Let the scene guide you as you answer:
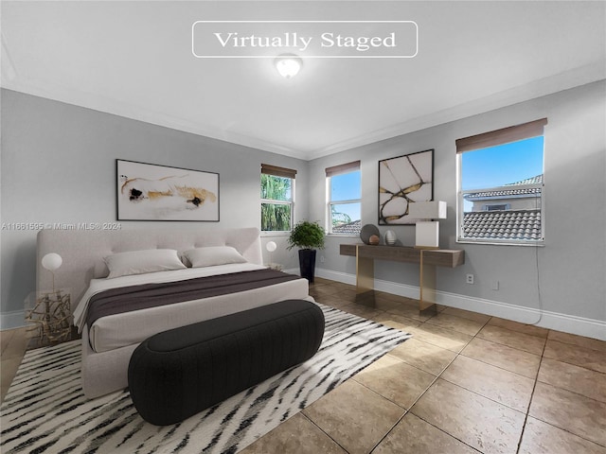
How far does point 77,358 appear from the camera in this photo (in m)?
2.06

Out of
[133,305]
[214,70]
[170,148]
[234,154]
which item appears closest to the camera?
[133,305]

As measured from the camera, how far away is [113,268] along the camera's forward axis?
268 cm

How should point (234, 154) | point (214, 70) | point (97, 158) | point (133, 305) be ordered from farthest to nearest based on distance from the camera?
point (234, 154), point (97, 158), point (214, 70), point (133, 305)

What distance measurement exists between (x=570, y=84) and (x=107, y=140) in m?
5.03

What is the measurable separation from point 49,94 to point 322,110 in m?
3.01

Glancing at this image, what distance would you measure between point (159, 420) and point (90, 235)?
2449mm

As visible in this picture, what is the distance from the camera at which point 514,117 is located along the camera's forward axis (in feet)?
9.36

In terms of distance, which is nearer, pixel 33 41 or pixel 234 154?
pixel 33 41

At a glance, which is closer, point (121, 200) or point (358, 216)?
point (121, 200)

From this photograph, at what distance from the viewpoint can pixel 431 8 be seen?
1.75 m

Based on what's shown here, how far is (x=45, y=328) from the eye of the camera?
2326 millimetres

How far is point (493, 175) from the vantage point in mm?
3064

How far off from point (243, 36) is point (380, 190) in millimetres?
2863

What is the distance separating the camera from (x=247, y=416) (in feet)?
4.74

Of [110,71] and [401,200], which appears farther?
[401,200]

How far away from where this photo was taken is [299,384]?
1.74m

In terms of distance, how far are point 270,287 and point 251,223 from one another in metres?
2.36

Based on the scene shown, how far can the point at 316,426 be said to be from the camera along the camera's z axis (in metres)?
1.38

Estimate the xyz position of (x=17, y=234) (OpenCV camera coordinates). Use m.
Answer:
(-2.92, 0.07, 2.62)

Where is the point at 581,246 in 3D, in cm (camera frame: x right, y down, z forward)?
(271, 19, 249)

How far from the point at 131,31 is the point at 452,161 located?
3.60 m

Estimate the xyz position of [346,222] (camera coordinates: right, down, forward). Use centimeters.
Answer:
(81, -8, 479)
